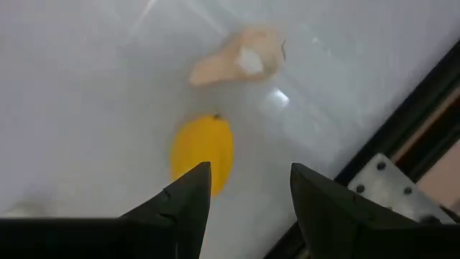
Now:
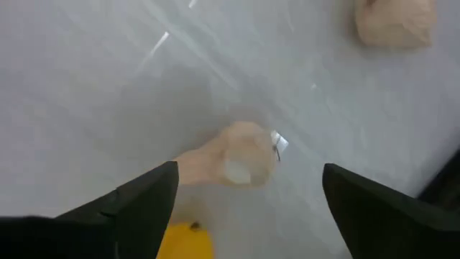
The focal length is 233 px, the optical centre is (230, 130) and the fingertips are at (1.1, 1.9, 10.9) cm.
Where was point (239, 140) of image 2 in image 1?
[253, 35]
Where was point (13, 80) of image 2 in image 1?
out of view
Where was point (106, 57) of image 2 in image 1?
out of view
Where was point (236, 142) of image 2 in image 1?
[251, 37]
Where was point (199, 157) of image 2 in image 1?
[213, 61]
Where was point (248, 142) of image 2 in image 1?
[261, 35]
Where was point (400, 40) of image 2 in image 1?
out of view
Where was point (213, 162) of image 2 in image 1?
[229, 59]
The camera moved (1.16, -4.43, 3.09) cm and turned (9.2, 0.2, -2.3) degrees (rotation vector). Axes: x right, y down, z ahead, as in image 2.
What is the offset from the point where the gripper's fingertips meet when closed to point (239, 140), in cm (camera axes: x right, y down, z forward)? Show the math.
In image 1: (253, 35)
Lens distortion: small
Without the rotation = (253, 35) rotated by (-9.2, -0.2, 2.3) degrees = (254, 77)
Parallax in y = 77 − 140 = -63 px
Pixels from centre = 77 − 130 = -53 px
Depth = (focal length × move down − pixels from centre × move ahead) / parallax = (233 × (-4.43) − (-53) × 3.09) / (-63) = (-1032.19 − (-163.77)) / (-63) = -868.42 / (-63) = 13.8 cm
Right of the camera = (x − centre x) × depth / focal length = (239 − 230) × 13.8 / 233 = 0.5 cm
Down from the camera = (y − centre y) × depth / focal length = (140 − 130) × 13.8 / 233 = 0.6 cm
Offset = (right, down, depth) − fingertips = (0.5, 0.6, 13.8) − (1.1, 1.9, 10.9) = (-0.6, -1.3, 2.9) cm
Between the fingers? no
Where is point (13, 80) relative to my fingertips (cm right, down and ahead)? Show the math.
In image 1: out of view, so can't triangulate
Depth by eye ≈ 13.3 cm
Right of the camera ≈ -12.6 cm
Down from the camera ≈ -2.9 cm
Offset = (right, down, depth) − fingertips = (-12.6, -2.9, 13.3) − (1.1, 1.9, 10.9) = (-13.7, -4.8, 2.4) cm
Between the fingers? no
